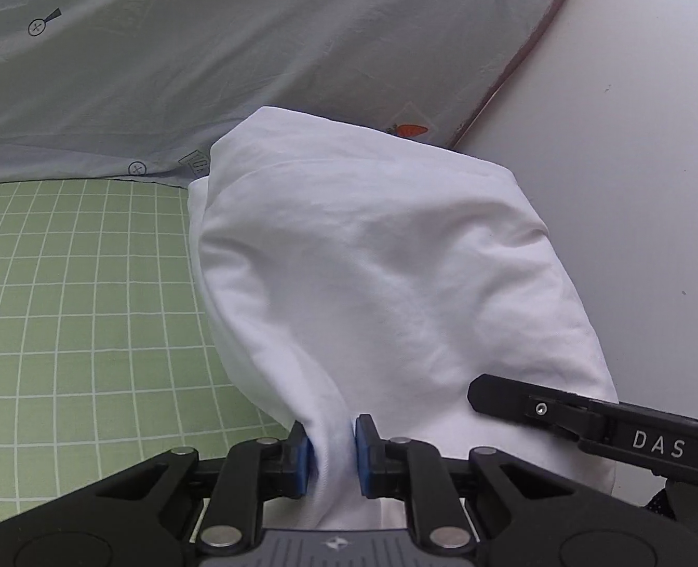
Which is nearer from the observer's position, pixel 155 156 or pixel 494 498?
pixel 494 498

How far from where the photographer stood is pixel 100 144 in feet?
1.542

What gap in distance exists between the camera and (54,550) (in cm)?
3.9

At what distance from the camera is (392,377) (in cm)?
15.5

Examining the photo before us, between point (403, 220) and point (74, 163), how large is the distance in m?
0.548

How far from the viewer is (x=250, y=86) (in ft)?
1.579

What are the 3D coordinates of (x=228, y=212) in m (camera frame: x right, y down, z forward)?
(-0.050, -0.031, 0.157)

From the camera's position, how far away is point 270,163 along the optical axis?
0.163m

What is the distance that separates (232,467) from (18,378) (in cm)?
31.3

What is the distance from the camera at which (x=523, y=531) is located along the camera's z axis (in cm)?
5.3

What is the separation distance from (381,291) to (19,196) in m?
0.542

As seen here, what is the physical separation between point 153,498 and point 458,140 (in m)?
0.720

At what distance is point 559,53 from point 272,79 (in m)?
0.452

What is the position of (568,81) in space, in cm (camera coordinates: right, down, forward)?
(34.2, -32.7, 47.9)

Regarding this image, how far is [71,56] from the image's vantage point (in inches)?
14.07

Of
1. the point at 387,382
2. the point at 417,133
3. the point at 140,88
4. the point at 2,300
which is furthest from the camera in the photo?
the point at 417,133

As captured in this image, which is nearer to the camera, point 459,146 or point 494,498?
point 494,498

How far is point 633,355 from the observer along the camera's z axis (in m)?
0.400

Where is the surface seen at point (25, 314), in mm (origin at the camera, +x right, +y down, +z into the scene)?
(-323, 19, 289)

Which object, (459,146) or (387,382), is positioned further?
(459,146)

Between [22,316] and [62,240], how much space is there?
12.6cm

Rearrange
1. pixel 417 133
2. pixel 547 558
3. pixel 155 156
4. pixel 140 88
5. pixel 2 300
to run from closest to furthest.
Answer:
pixel 547 558 → pixel 2 300 → pixel 140 88 → pixel 155 156 → pixel 417 133

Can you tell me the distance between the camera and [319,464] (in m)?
0.120
